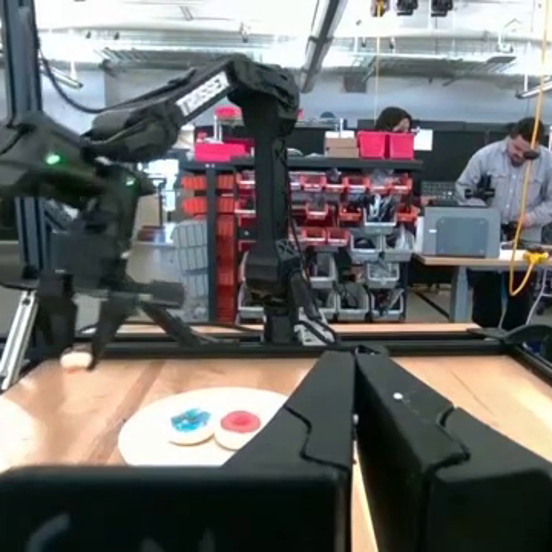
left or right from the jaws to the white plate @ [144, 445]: Left.
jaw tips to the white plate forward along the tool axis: 0.308 m.
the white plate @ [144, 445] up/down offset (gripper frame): 0.276 m down.
